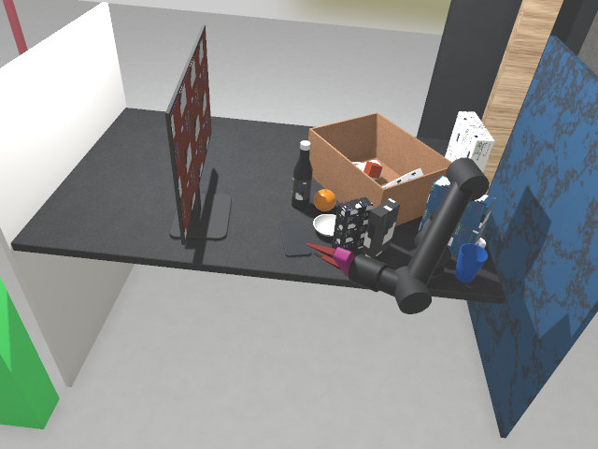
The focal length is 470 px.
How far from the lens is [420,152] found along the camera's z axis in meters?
1.59

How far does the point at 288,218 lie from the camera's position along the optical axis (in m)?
1.49

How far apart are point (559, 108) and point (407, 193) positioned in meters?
0.63

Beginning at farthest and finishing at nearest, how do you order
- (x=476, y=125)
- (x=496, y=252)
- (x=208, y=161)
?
1. (x=496, y=252)
2. (x=208, y=161)
3. (x=476, y=125)

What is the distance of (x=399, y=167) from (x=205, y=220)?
28.91 inches

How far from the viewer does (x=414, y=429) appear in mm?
1735

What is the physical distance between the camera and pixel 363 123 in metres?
1.72

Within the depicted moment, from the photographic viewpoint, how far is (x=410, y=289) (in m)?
1.03

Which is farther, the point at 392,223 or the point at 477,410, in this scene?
the point at 477,410

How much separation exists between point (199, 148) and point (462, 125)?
0.85 m

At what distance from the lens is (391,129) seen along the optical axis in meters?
1.68

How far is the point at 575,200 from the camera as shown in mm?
1406

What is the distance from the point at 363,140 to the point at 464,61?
3.151ft

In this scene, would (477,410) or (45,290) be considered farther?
(477,410)

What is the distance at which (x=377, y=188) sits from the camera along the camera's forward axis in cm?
137.2

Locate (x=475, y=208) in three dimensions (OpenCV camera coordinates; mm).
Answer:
(482, -45, 1280)

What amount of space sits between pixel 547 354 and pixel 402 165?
777 millimetres

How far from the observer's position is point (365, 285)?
43.43 inches

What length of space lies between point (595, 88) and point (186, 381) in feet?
5.61

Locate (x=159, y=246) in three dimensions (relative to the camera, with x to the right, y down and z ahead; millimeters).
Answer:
(-403, 63, 1351)

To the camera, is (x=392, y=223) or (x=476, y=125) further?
(x=476, y=125)

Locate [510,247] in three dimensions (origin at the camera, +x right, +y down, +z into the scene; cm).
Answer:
(82.3, 8.9, 182.1)

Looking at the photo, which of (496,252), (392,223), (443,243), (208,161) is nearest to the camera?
(443,243)
